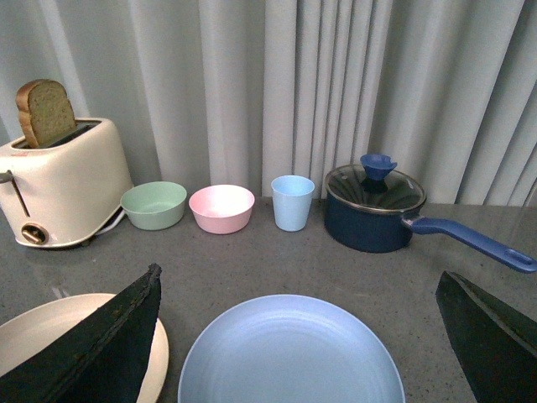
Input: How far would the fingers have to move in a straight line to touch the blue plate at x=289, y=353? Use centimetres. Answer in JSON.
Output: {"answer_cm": 32.0}
